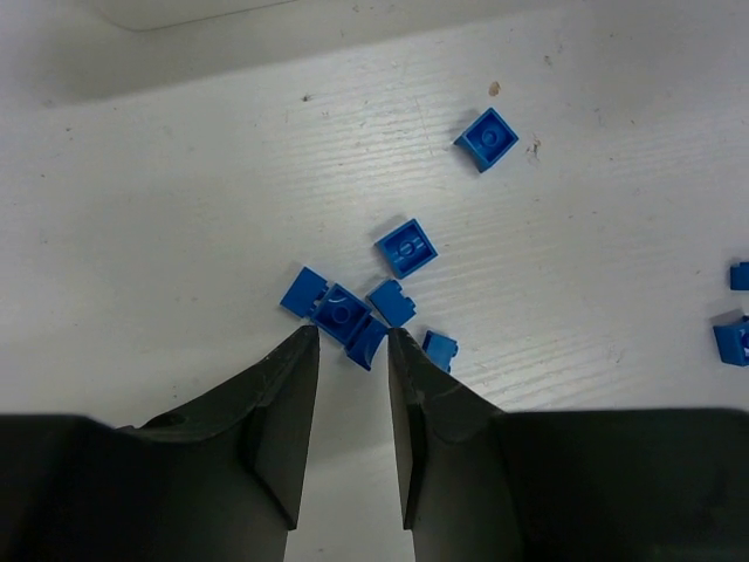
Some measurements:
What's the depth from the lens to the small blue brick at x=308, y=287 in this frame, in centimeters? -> About 15.8 cm from the camera.
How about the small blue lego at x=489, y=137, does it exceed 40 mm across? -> no
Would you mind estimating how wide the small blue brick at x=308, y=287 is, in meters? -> About 0.010 m across.
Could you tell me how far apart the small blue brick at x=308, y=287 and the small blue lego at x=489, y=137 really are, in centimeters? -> Approximately 8.4 cm.
